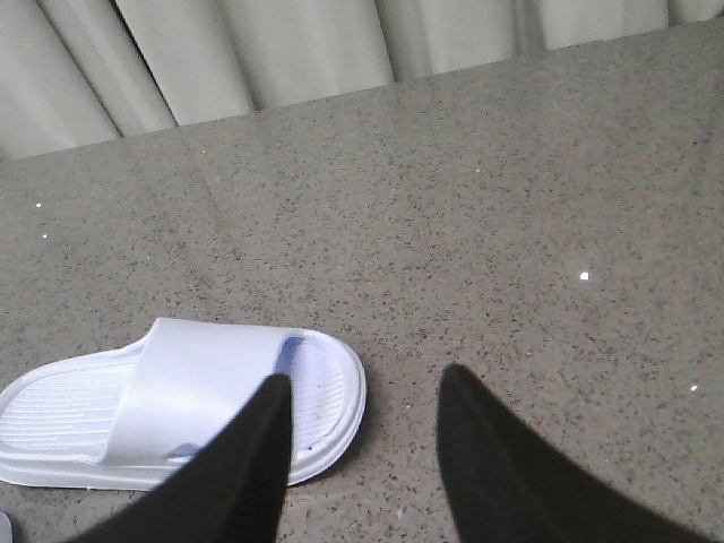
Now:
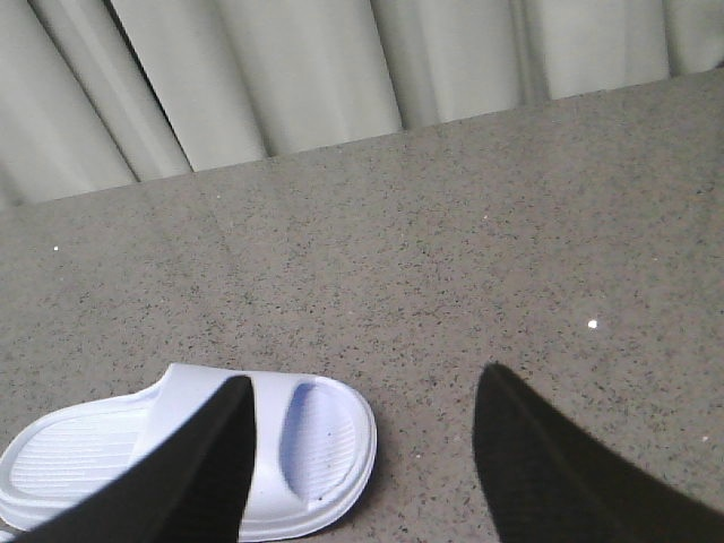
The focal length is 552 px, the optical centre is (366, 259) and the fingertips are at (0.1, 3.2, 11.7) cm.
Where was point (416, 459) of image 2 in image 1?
[406, 410]
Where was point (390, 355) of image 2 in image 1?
[380, 309]
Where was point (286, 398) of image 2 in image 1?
[275, 352]
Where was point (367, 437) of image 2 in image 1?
[356, 389]
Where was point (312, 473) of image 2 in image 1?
[302, 424]
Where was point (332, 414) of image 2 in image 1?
[321, 367]
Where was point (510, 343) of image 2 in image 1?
[501, 296]
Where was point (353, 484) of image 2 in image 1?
[342, 434]
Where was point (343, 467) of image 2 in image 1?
[332, 418]
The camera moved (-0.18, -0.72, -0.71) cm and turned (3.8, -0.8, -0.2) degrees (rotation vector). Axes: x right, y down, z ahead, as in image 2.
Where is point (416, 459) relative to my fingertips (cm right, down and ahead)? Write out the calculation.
In image 1: (406, 410)
Lens distortion: small
Corrected for the turn = (406, 410) rotated by (-3.8, 0.8, 0.2) degrees = (414, 450)
Shift in y = 450 - 459 = -9 px, too small to triangulate
Depth by eye ~ 31.5 cm
Right of the camera = (x - centre x) * depth / focal length = (416 - 366) * 31.5 / 552 = 2.9 cm
Down from the camera = (y - centre y) * depth / focal length = (459 - 259) * 31.5 / 552 = 11.4 cm
From the fingertips = (right, down, depth) - fingertips = (2.9, 11.4, 31.5) - (0.1, 3.2, 11.7) = (2.8, 8.2, 19.8) cm
Between the fingers? no
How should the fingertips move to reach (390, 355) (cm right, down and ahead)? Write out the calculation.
In image 1: (380, 309)
Lens distortion: small
Corrected for the turn = (380, 309) rotated by (-3.8, 0.8, 0.2) degrees = (388, 346)
Shift in y = 346 - 355 = -9 px, too small to triangulate
Depth by eye ~ 37.9 cm
Right of the camera = (x - centre x) * depth / focal length = (390 - 366) * 37.9 / 552 = 1.6 cm
Down from the camera = (y - centre y) * depth / focal length = (355 - 259) * 37.9 / 552 = 6.6 cm
From the fingertips = (right, down, depth) - fingertips = (1.6, 6.6, 37.9) - (0.1, 3.2, 11.7) = (1.5, 3.4, 26.2) cm
Between the fingers? no
